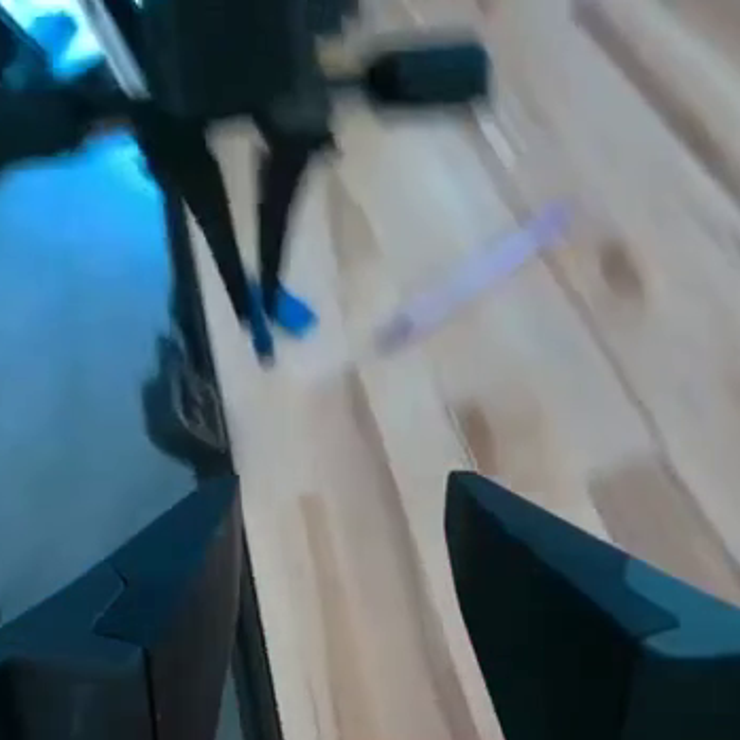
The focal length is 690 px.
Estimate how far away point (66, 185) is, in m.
2.364
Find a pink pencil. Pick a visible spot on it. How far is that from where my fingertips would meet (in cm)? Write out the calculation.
Where the fingertips would meet: pixel (354, 499), depth ≈ 10.9 cm
Pink pencil: pixel (507, 253), depth ≈ 40.8 cm
Ahead = object depth - fingertip depth = 40.8 - 10.9 = 29.9 cm
Right of the fingertips ≈ 12.1 cm
Down from the fingertips ≈ -9.6 cm
Straight-line distance = √(ahead² + right² + down²) = √(29.9² + 12.1² + (-9.6)²) = 33.7 cm
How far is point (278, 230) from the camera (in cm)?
28.1
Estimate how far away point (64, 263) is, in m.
2.141
